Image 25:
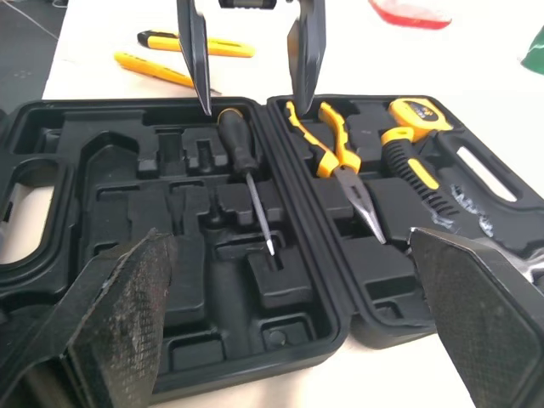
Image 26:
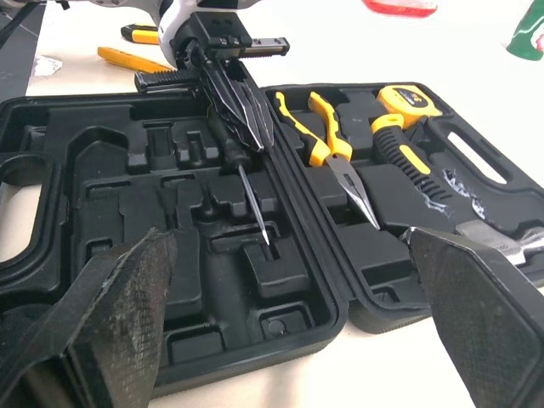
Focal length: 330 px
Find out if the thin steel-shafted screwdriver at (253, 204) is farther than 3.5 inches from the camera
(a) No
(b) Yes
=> (b) Yes
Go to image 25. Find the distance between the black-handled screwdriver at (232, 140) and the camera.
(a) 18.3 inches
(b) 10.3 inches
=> (b) 10.3 inches
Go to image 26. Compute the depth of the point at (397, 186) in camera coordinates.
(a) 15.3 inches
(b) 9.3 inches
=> (b) 9.3 inches
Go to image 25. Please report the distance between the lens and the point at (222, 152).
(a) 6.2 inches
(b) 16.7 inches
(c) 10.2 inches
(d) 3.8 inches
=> (c) 10.2 inches
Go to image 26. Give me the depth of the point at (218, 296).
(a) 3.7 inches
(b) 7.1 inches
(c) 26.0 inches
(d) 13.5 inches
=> (b) 7.1 inches
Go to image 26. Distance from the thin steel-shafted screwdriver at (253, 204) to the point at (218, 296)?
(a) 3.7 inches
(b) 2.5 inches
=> (b) 2.5 inches
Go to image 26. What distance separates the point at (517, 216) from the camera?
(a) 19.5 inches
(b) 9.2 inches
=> (b) 9.2 inches
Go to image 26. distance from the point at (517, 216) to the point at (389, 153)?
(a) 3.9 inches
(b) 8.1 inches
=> (a) 3.9 inches
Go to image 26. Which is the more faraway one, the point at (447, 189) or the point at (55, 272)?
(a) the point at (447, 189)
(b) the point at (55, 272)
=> (a) the point at (447, 189)
